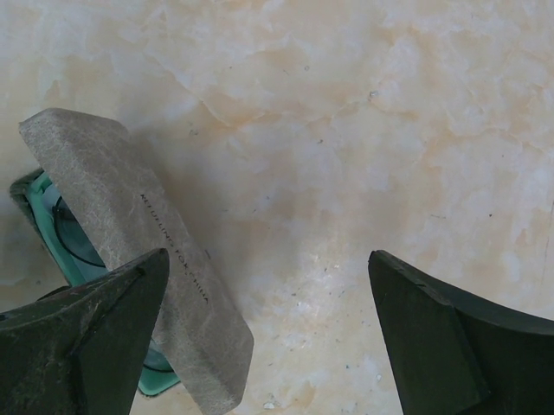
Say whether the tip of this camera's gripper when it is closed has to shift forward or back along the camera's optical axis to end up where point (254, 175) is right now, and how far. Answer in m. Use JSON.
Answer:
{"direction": "forward", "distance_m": 0.085}

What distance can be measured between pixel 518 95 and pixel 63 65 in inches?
12.72

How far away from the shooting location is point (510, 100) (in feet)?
0.832

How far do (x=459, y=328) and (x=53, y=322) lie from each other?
9.1 cm

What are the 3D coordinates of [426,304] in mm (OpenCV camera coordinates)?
(42, 27, 95)

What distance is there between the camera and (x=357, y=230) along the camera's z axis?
24.4 cm

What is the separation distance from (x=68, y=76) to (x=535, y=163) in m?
0.340

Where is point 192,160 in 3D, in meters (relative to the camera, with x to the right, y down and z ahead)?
(-0.057, -0.034, 0.228)

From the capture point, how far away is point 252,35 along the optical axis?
0.228 meters

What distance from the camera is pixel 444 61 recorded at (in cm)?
24.6

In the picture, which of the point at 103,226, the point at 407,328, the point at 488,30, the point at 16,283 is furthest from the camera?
the point at 488,30

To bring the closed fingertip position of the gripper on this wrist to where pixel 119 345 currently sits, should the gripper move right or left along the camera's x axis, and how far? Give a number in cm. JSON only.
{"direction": "left", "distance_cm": 4.4}

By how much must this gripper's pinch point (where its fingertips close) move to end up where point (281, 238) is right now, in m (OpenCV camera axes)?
(0.007, -0.001, 0.089)

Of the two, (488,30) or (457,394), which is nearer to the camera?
(457,394)

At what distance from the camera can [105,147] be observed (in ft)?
0.529

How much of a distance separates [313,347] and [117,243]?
165 mm

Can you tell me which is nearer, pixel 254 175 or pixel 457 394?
pixel 457 394

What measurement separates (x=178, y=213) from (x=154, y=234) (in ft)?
0.161

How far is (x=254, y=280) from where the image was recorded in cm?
23.8

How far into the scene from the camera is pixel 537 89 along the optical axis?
0.839ft

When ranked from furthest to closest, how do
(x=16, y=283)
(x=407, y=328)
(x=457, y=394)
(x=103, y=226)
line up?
(x=16, y=283) > (x=103, y=226) > (x=407, y=328) > (x=457, y=394)

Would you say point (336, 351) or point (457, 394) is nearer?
point (457, 394)

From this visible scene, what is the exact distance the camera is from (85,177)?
5.37 inches

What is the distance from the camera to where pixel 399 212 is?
24.8 centimetres

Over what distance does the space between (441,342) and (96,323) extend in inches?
3.55

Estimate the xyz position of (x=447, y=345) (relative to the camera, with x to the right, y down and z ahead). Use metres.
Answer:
(0.043, 0.034, 0.084)

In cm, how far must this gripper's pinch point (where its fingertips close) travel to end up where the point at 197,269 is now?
6.1
